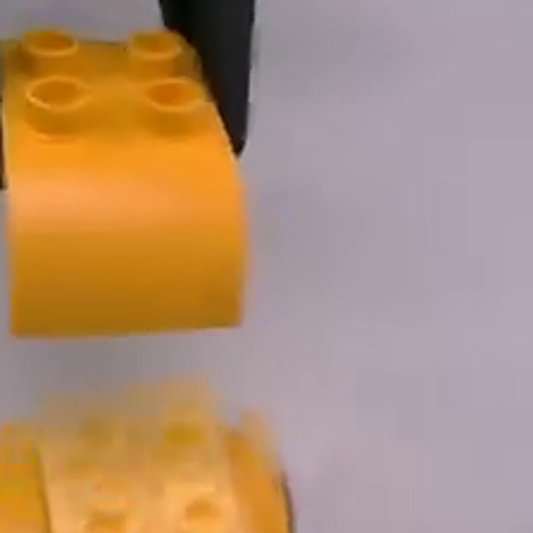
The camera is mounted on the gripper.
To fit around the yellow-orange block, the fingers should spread 3.0cm.
